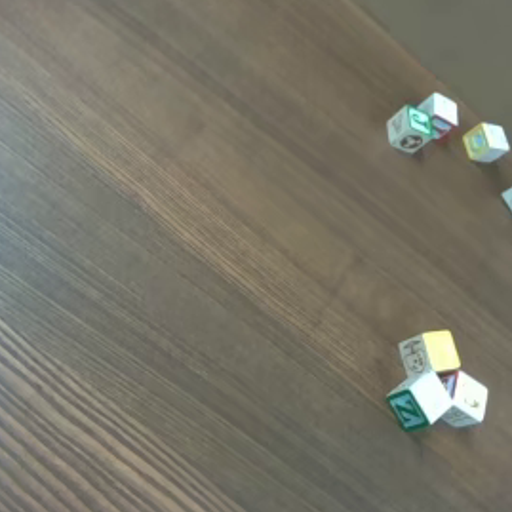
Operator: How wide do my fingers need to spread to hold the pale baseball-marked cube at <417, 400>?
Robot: 4.2 centimetres, roughly.
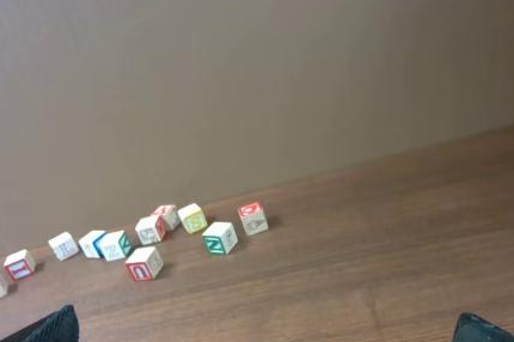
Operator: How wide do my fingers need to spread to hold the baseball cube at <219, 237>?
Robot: 4.2 centimetres, roughly.
